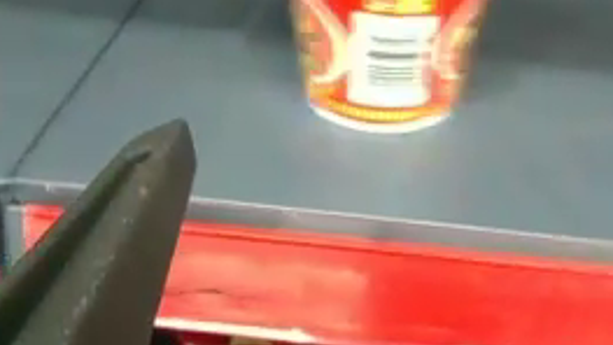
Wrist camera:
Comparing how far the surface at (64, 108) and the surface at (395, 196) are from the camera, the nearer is the surface at (395, 196).
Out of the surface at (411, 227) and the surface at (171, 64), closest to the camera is the surface at (411, 227).
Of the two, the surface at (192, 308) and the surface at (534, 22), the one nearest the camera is the surface at (192, 308).
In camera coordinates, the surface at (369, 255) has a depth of 11.0 in.
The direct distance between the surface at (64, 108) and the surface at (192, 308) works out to 4.1 in.
